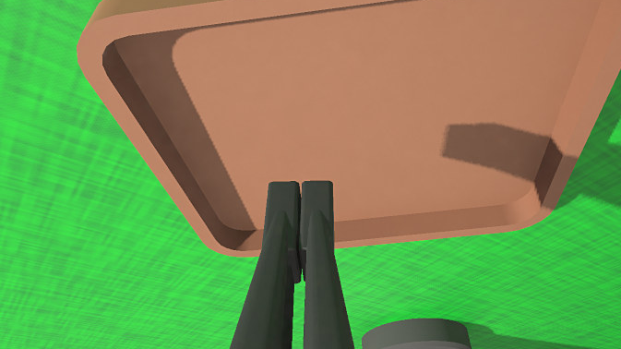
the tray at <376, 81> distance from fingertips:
5cm
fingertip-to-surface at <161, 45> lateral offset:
4cm to the left
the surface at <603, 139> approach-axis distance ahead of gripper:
5cm
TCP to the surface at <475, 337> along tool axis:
6cm
